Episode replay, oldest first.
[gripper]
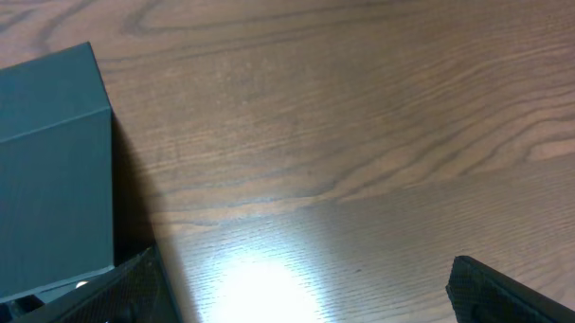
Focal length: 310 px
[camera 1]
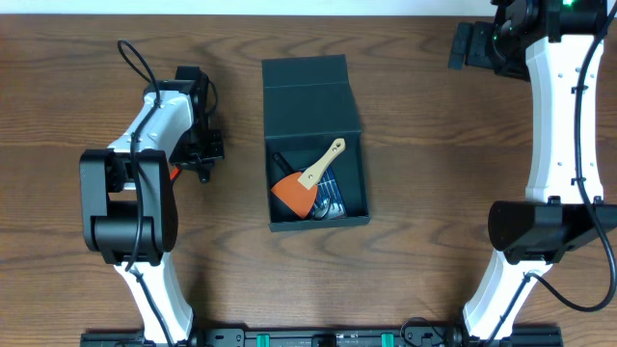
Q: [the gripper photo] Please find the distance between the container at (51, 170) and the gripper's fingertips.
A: Close to 0.360 m.
